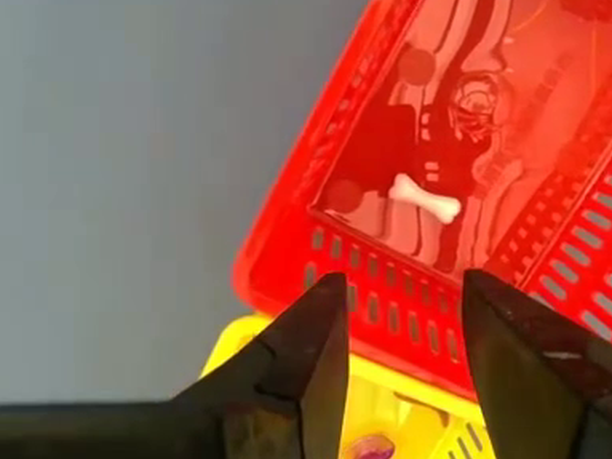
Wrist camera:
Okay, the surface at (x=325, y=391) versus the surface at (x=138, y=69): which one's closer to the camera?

The surface at (x=325, y=391)

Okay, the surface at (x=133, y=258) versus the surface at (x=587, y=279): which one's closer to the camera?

The surface at (x=587, y=279)

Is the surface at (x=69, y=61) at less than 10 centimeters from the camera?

No

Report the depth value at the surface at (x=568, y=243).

17.8 centimeters

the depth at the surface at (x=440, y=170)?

17.7 centimeters

